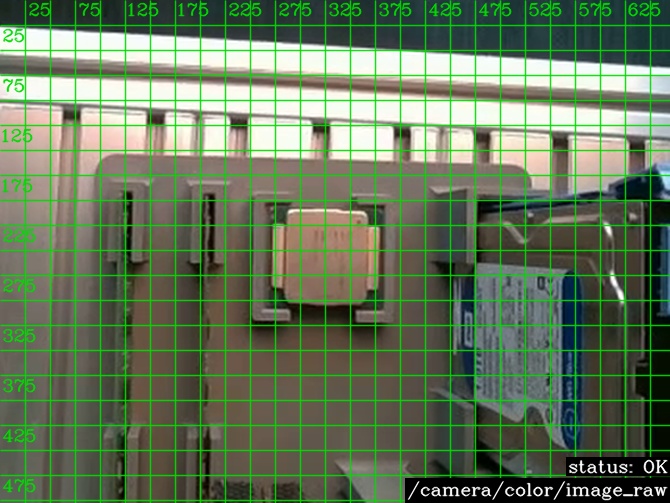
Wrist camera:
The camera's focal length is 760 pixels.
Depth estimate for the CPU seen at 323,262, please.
about 34.4 cm
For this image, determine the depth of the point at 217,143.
about 35.7 cm
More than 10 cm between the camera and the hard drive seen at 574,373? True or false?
true
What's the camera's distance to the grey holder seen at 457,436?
about 33.9 cm
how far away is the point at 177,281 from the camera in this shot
about 34.5 cm
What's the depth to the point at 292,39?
about 120.4 cm
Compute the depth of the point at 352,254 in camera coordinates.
about 34.7 cm
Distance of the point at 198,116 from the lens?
about 35.7 cm
